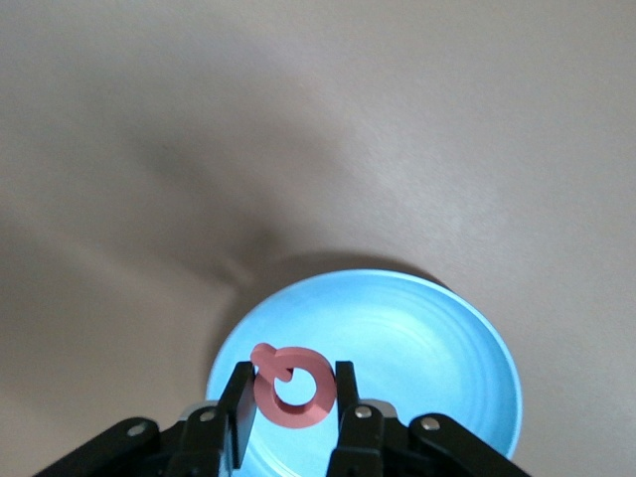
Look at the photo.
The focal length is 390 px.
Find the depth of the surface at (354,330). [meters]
0.246 meters.
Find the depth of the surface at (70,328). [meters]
0.252 meters.
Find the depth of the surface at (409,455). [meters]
0.104 meters.
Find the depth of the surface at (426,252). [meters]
0.241 meters.
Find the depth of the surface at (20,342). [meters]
0.255 meters.
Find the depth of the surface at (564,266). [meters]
0.243 meters.
